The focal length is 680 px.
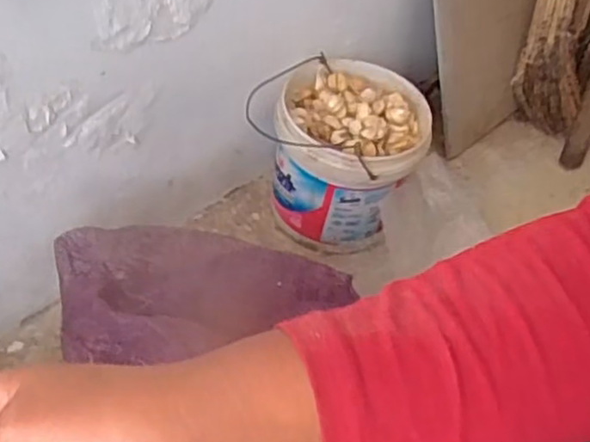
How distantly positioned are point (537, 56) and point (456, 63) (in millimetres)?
165

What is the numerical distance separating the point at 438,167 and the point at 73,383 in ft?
2.670

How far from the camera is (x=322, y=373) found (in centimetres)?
25.9

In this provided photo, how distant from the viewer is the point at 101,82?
72.2 centimetres

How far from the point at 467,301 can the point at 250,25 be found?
0.657 m

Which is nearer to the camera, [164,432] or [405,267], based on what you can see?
[164,432]

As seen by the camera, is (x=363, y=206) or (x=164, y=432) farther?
(x=363, y=206)

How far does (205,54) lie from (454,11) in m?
0.448

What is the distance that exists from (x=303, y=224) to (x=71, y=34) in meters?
0.421

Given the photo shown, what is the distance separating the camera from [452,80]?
114.1cm

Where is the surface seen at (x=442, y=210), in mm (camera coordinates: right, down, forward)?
(219, -16, 1015)

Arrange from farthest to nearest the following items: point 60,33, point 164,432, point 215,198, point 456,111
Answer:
point 456,111 > point 215,198 > point 60,33 > point 164,432

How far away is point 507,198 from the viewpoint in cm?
109.1

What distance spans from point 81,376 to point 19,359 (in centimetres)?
66.3

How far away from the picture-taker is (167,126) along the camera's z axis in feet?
2.745

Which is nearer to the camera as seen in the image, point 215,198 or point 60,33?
point 60,33

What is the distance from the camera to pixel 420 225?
971mm

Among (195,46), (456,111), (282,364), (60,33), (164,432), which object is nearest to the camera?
(164,432)

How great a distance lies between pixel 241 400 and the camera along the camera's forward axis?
25.0cm

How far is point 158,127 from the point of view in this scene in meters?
0.825

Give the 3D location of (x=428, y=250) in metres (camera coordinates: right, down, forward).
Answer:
(0.189, 0.042, 0.969)

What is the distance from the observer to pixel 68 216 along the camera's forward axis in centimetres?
80.8

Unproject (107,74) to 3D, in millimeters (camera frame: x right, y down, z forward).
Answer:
(-202, -158, 722)
